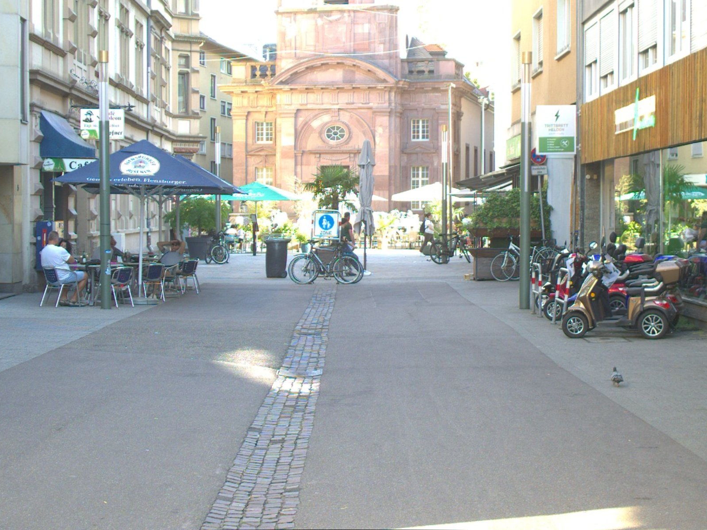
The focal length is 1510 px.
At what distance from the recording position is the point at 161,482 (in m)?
9.09

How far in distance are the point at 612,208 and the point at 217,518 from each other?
23947 mm

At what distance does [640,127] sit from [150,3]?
24.4 metres

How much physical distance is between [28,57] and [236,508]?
21.0 meters

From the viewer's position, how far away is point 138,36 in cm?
4453

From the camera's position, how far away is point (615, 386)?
48.5 feet

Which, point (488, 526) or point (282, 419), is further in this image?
point (282, 419)

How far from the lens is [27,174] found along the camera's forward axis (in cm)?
2982

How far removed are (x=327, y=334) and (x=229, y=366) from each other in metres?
4.65

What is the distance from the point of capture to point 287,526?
8038 millimetres

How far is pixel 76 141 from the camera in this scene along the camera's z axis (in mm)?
31972

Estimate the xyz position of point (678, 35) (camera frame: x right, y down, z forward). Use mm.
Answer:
(4953, -3468, 23139)

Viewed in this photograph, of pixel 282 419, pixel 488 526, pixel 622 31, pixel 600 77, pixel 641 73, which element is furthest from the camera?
pixel 600 77

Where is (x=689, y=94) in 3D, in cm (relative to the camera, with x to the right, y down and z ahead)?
(488, -246, 2204)

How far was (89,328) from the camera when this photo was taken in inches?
849

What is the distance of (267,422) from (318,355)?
6371 millimetres

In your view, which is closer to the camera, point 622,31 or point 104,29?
point 622,31

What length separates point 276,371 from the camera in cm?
1669

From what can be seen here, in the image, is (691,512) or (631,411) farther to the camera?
(631,411)

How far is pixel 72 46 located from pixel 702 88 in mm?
17105

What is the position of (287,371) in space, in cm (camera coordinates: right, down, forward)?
(-74, 119, 1704)

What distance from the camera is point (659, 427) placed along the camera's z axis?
38.7 feet

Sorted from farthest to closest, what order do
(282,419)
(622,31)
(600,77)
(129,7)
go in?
(129,7), (600,77), (622,31), (282,419)
